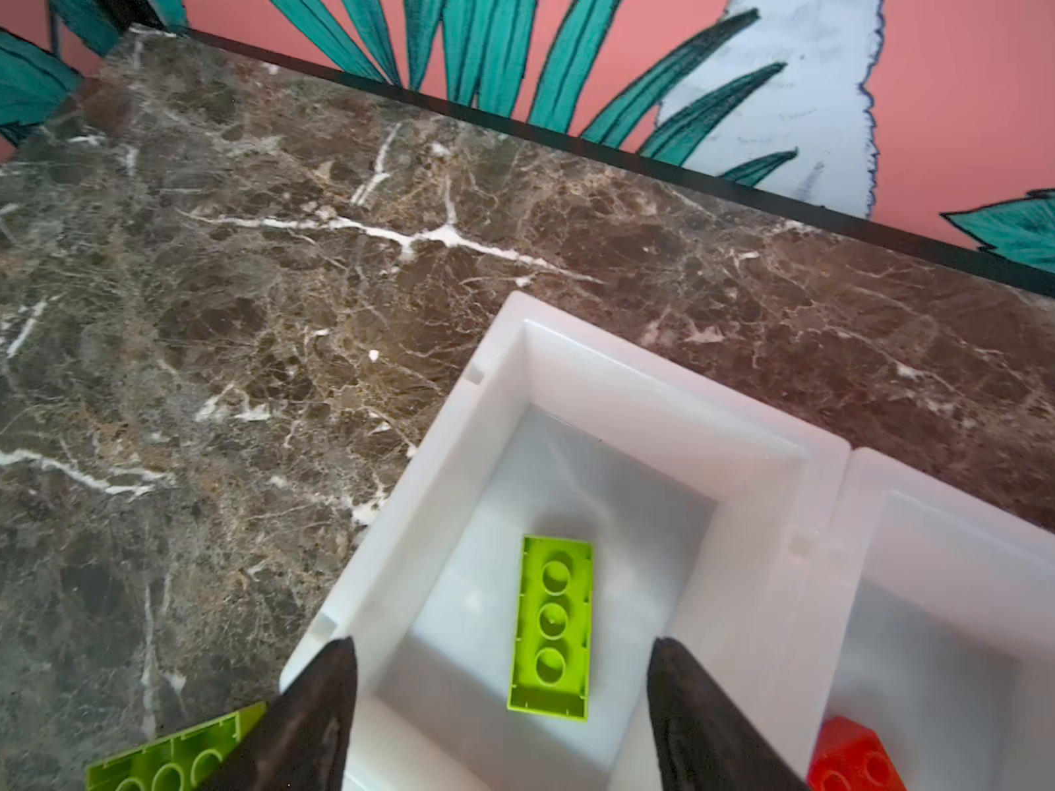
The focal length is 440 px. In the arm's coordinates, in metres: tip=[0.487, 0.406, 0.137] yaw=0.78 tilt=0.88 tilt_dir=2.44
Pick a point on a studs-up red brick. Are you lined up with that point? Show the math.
Studs-up red brick: at (852, 764)
Going straight down, the gripper lands at: (519, 639)
Offset right in the image ≈ 0.115 m
Offset up in the image ≈ -0.038 m
Image right, in the arm's axes = (cos(yaw), sin(yaw)) = (cos(0.78), sin(0.78)) = (0.711, 0.703)
Image up, in the arm's axes = (-sin(yaw), cos(yaw)) = (-0.703, 0.711)
Move = offset right × image right + offset up × image up = 0.115 × (0.711, 0.703) + (-0.038) × (-0.703, 0.711) = (0.108, 0.054) m
Goal = tip + move = (0.487, 0.406) + (0.108, 0.054) = (0.595, 0.460) m
Length of the move = √(0.108² + 0.054²) = 0.121 m
Lined up (within 0.02 m)? 0.121 ≥ 0.02, so no
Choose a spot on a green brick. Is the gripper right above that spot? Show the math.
Green brick: at (553, 611)
Going straight down, the gripper lands at: (519, 639)
Offset right in the image ≈ 0.014 m
Offset up in the image ≈ 0.010 m
Image right, in the arm's axes = (cos(yaw), sin(yaw)) = (cos(0.78), sin(0.78)) = (0.711, 0.703)
Image up, in the arm's axes = (-sin(yaw), cos(yaw)) = (-0.703, 0.711)
Move = offset right × image right + offset up × image up = 0.014 × (0.711, 0.703) + 0.010 × (-0.703, 0.711) = (0.003, 0.017) m
Goal = tip + move = (0.487, 0.406) + (0.003, 0.017) = (0.490, 0.423) m
Length of the move = √(0.003² + 0.017²) = 0.017 m
Lined up (within 0.02 m)? 0.017 < 0.02, so yes
